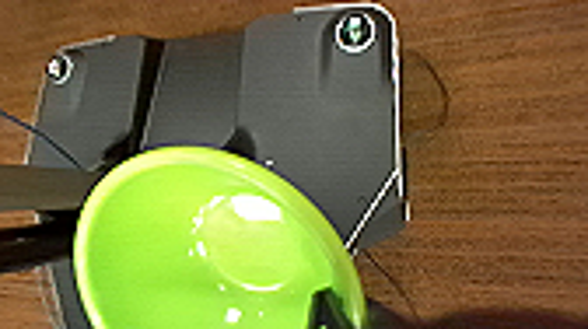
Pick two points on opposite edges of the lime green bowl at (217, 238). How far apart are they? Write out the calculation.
Actual span ≈ 10.9 cm
Opposite edges: (75, 238), (337, 238)
Span in the image = 337 - 75 = 262 px
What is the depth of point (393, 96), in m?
0.426
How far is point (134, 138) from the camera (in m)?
0.538
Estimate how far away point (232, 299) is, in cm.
16.0
